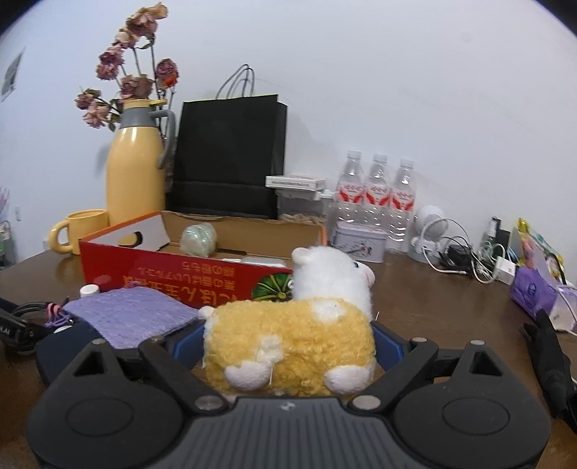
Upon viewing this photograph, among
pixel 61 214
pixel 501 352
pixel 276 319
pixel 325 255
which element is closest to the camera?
pixel 276 319

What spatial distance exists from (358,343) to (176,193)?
0.60 meters

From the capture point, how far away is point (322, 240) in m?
0.38

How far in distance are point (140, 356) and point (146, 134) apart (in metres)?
0.52

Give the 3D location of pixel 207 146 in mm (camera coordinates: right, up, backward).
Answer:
(-184, 258, -548)

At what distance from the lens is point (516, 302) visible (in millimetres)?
371

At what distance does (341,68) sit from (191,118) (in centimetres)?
38.2

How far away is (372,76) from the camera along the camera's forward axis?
517mm

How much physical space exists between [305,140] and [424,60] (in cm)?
39.4

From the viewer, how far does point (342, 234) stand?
52.1cm

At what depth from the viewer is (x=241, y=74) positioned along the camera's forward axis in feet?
1.87

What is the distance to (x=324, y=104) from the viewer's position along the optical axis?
56.5cm

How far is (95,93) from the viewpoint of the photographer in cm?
49.1

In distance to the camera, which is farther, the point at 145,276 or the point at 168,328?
the point at 145,276

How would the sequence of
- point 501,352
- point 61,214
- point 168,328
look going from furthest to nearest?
point 61,214 > point 501,352 > point 168,328

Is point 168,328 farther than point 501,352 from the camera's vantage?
No

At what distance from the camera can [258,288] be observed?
265 mm

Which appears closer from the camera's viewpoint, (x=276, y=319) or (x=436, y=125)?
(x=276, y=319)

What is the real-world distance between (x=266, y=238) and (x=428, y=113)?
0.50 m

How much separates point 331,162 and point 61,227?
2.000 feet

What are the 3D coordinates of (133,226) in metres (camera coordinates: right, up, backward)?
(-0.266, 0.059, -0.402)

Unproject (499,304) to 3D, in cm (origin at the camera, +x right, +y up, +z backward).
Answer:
(37.7, -7.9, -36.5)

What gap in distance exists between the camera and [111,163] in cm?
43.4
